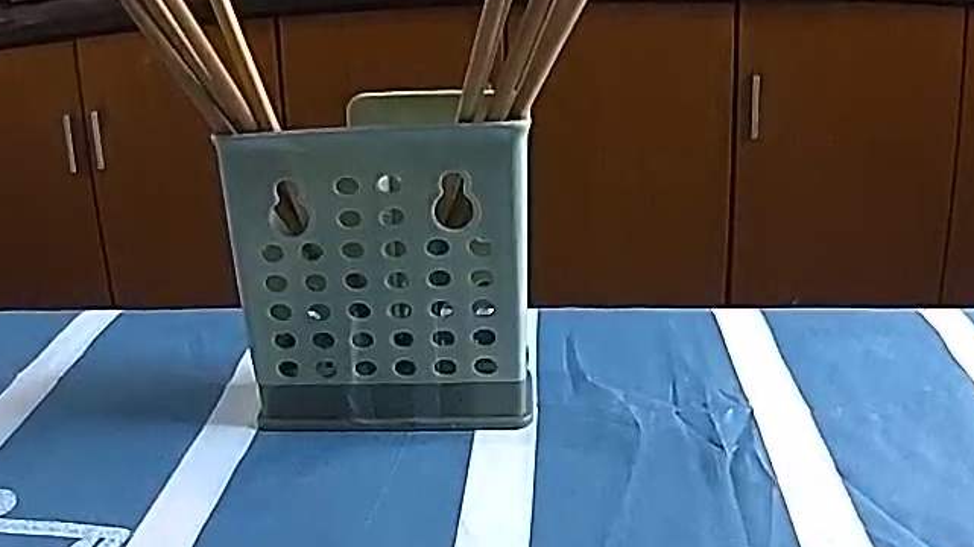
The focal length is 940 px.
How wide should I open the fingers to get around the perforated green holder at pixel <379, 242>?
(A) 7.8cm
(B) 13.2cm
(B)
